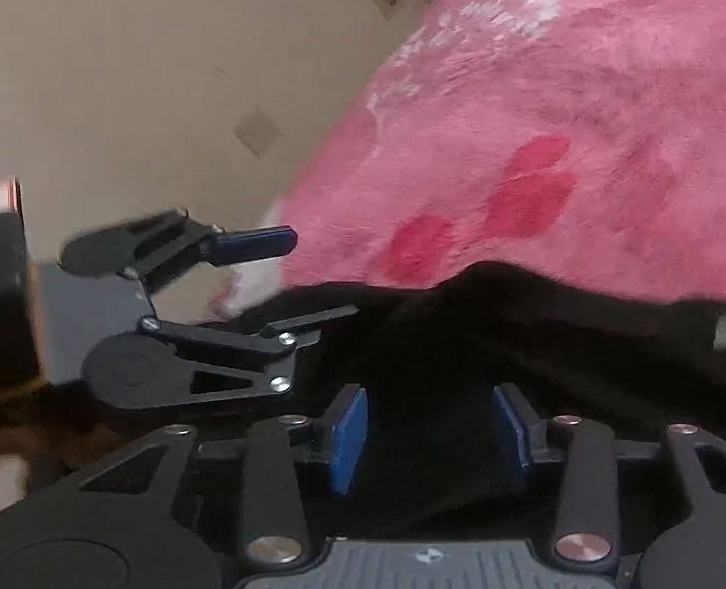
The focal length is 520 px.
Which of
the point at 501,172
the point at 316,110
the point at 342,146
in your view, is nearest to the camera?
the point at 501,172

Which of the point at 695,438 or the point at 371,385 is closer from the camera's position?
the point at 695,438

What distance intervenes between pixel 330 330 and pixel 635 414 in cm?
15.1

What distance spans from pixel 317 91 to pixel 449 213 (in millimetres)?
1017

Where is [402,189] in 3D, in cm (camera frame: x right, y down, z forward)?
(2.5, -6.8, 34.1)

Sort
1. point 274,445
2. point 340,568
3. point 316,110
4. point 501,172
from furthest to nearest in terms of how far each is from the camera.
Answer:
1. point 316,110
2. point 501,172
3. point 274,445
4. point 340,568

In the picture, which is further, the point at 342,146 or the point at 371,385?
the point at 342,146

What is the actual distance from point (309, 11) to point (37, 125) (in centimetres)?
67.5

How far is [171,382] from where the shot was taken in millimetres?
204

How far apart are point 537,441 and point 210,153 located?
3.683 ft

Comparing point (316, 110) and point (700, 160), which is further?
point (316, 110)

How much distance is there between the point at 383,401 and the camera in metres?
0.243

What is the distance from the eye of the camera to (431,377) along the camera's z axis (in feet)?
0.765

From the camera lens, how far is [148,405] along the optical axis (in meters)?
0.193

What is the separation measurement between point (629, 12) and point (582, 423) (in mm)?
337

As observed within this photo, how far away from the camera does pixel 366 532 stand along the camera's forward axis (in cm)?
20.8

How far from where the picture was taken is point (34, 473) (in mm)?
240

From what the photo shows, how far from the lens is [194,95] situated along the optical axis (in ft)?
3.424

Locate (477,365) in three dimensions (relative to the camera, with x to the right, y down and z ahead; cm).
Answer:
(4.9, 3.1, 22.3)

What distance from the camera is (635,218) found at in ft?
0.740

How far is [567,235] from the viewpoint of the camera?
24.5 centimetres

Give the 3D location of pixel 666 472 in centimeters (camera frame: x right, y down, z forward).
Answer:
(4.8, 3.0, 7.2)
